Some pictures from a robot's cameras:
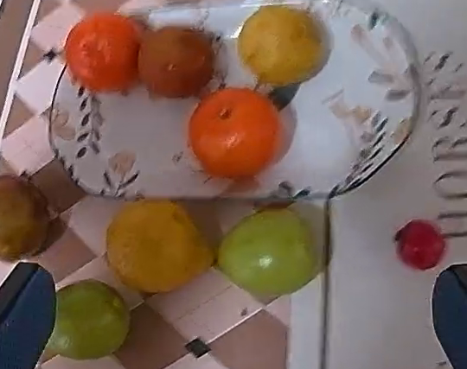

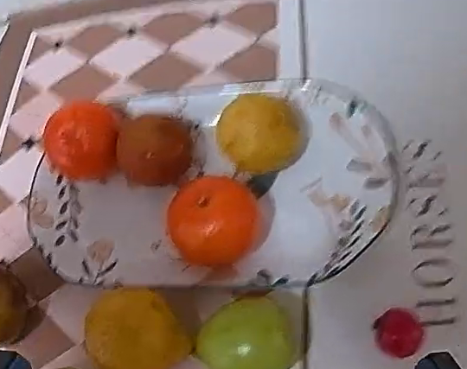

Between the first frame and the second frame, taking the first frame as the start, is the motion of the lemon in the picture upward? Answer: no
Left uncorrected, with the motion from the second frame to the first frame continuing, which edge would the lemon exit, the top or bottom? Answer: top
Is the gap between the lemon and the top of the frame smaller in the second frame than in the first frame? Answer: no
